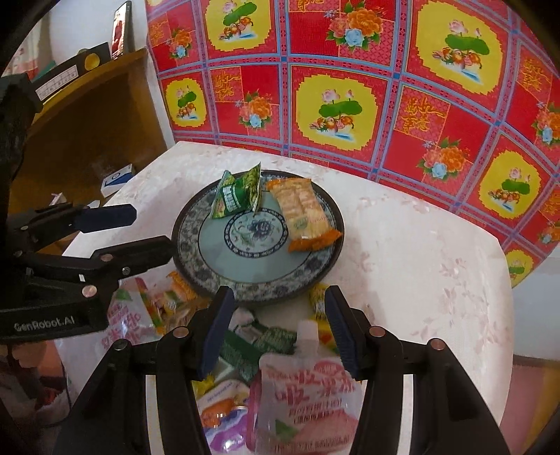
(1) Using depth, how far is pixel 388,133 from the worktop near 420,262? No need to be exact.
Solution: 7 inches
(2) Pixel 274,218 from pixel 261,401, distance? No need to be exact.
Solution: 7 inches
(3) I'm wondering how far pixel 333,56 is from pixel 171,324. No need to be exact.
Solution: 13 inches
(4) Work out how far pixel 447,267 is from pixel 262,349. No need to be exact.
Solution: 8 inches
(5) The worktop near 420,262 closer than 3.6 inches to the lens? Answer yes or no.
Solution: no
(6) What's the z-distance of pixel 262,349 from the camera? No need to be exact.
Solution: 5 inches
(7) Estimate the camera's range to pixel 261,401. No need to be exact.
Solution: 4 inches
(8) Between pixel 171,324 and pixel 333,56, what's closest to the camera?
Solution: pixel 171,324
